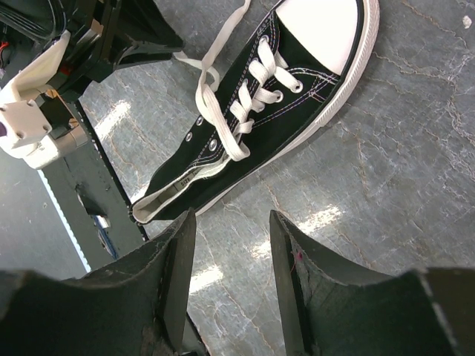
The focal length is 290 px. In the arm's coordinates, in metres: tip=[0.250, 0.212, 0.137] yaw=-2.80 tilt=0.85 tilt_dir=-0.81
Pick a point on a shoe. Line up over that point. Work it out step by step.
Shoe: at (295, 72)
Going straight down, the gripper lands at: (292, 187)
Error right in the image ≈ 0.012 m
Error up in the image ≈ 0.090 m
Image right, in the arm's axes = (cos(yaw), sin(yaw)) = (cos(-2.80), sin(-2.80)) = (-0.942, -0.335)
Image up, in the arm's axes = (-sin(yaw), cos(yaw)) = (0.335, -0.942)
Move = error right × image right + error up × image up = 0.012 × (-0.942, -0.335) + 0.090 × (0.335, -0.942) = (0.019, -0.089) m
New position = tip + move = (0.250, 0.212) + (0.019, -0.089) = (0.269, 0.123) m
Length of the move = √(0.019² + (-0.089)²) = 0.091 m
Lined up before moving (within 0.02 m)? 0.091 ≥ 0.02, so no
